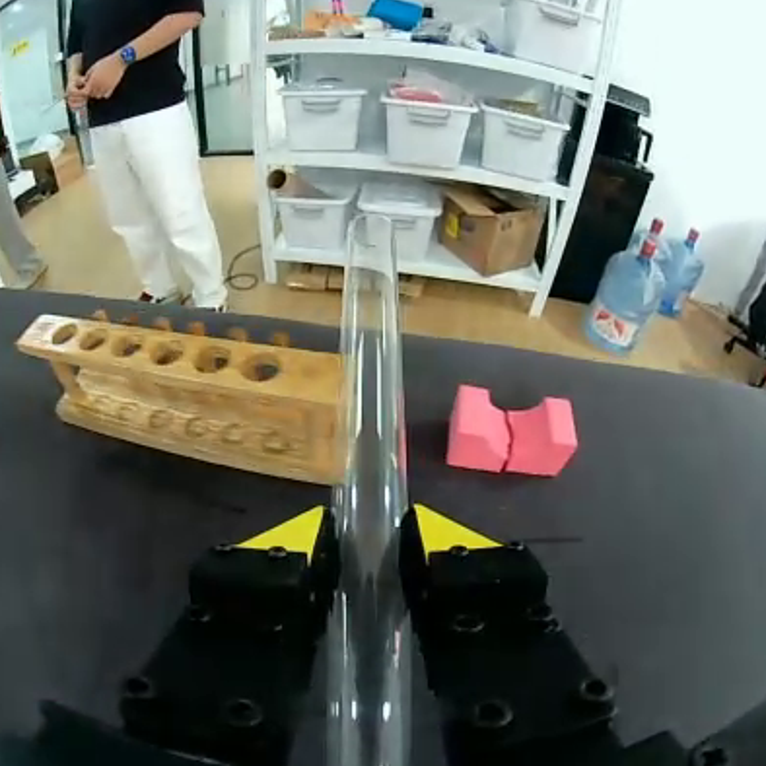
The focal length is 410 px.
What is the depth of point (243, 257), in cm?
188.2
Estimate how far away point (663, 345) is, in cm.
160.1
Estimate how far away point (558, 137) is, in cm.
110.3
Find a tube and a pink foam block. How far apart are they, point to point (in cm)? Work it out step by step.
Tube: pixel (370, 626), depth ≈ 9.3 cm
Pink foam block: pixel (477, 424), depth ≈ 25.4 cm
Offset in the image plane ≈ 7.1 cm
Depth offset = 25.4 - 9.3 = 16.1 cm
Straight-line distance = √(offset in the image plane² + depth offset²) = √(7.1² + 16.1²) = 17.6 cm
